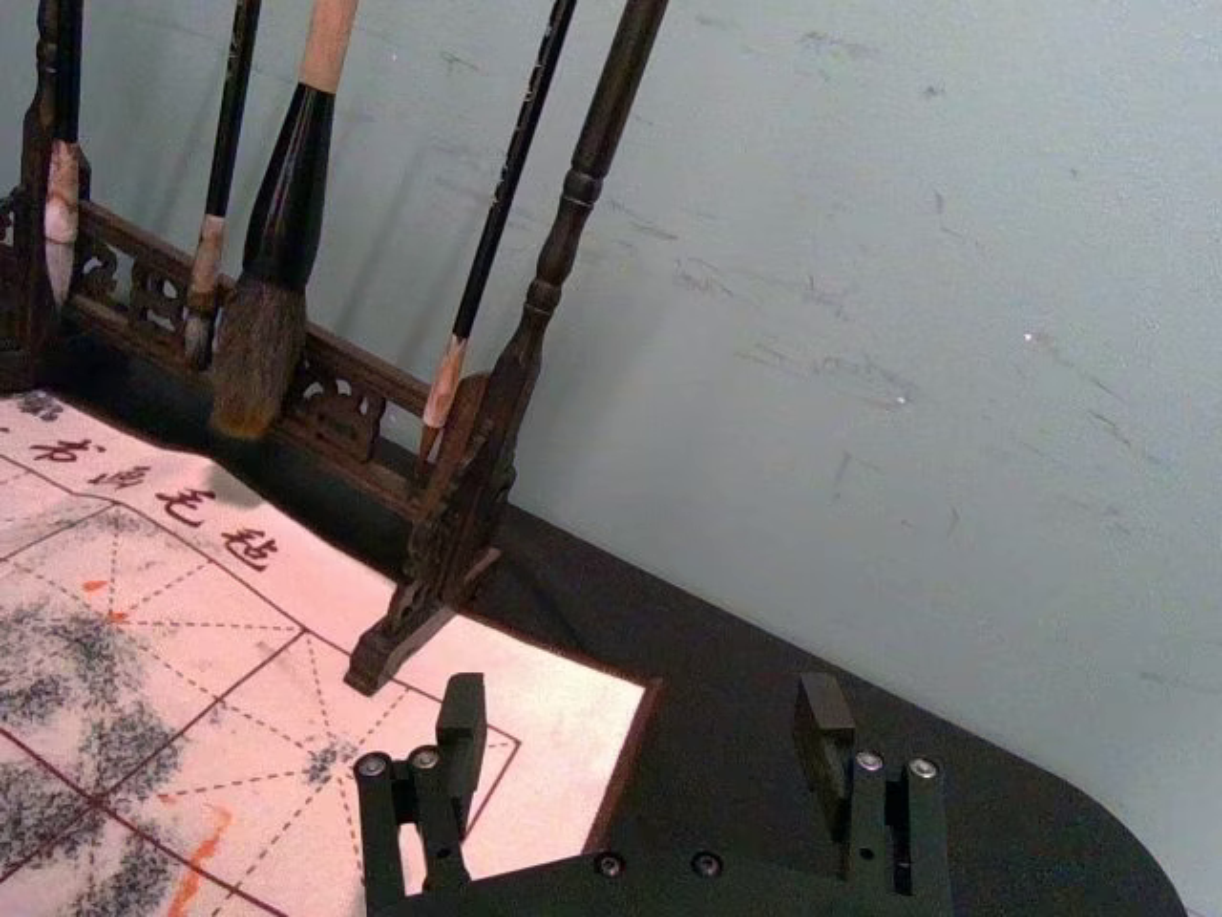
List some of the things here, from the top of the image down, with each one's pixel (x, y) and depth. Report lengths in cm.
- black calligraphy brush: [63, 172], 31.9 cm
- wooden brush stand: [130, 287], 34.4 cm
- black calligraphy brush: [201, 293], 31.2 cm
- black calligraphy brush: [260, 341], 29.0 cm
- white calligraphy mat: [182, 734], 25.0 cm

